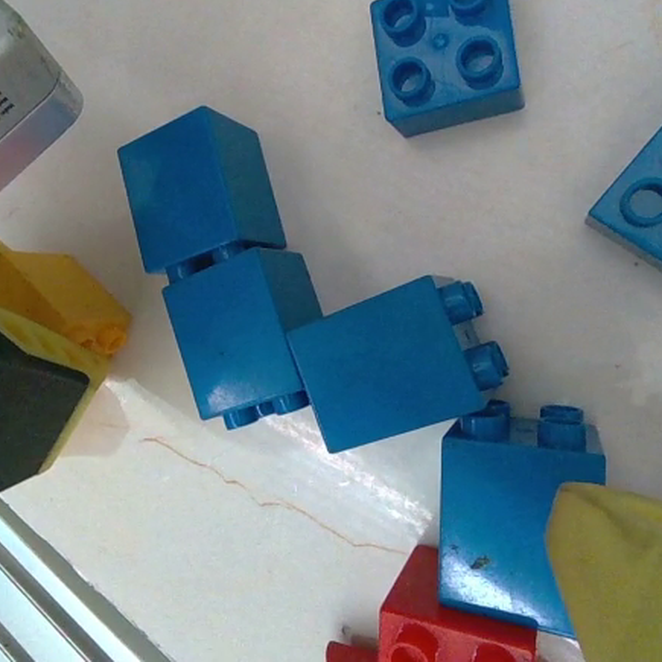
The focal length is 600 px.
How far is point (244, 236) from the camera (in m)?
0.16
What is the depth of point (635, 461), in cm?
14.2
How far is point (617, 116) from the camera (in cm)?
14.3
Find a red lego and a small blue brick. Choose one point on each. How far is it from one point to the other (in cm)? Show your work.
Red lego: pixel (422, 630), depth ~ 12.9 cm
Small blue brick: pixel (394, 364), depth ~ 13.7 cm
Offset across the image ~ 5.7 cm
Depth offset = 13.7 - 12.9 = 0.8 cm
Straight-line distance = sqrt(offset across the image**2 + depth offset**2) = sqrt(5.7**2 + 0.8**2) = 5.8 cm
